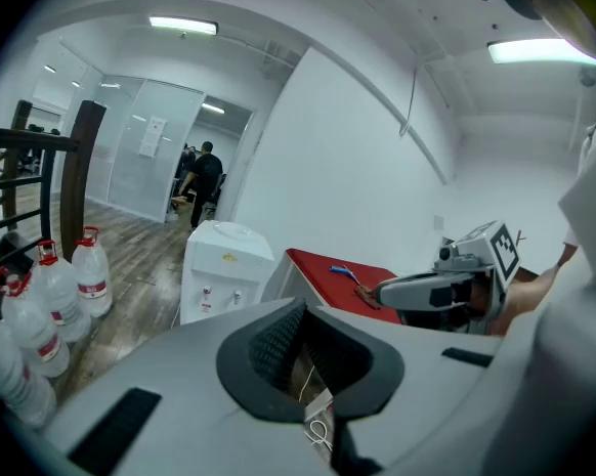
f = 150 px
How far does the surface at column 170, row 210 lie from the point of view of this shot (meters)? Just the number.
2.709
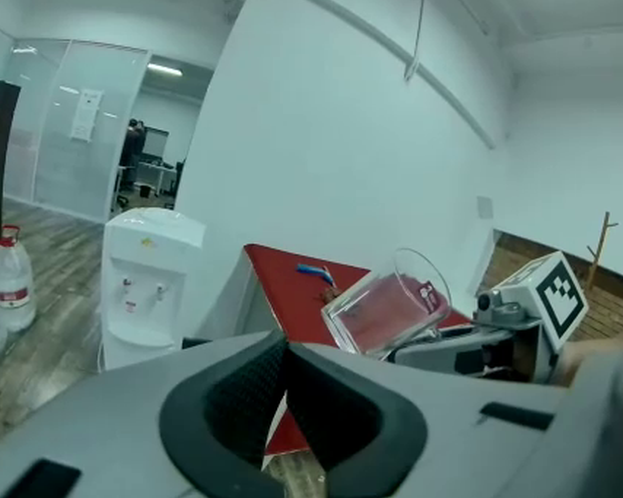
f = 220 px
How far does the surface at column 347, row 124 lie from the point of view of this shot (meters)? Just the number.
1.104
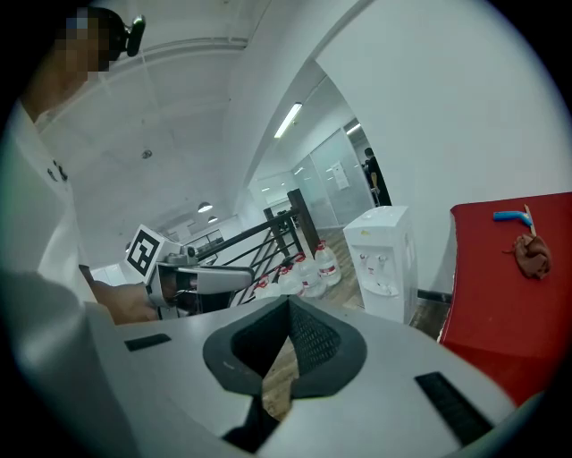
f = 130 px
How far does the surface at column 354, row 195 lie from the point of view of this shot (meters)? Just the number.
3.092
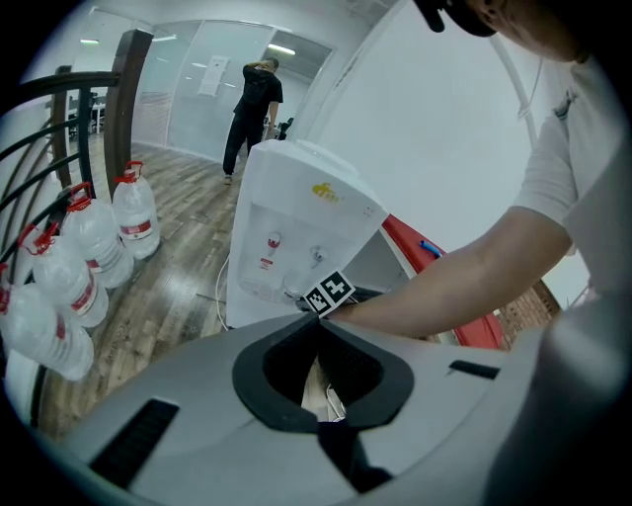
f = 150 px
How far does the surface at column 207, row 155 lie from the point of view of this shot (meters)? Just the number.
1.972
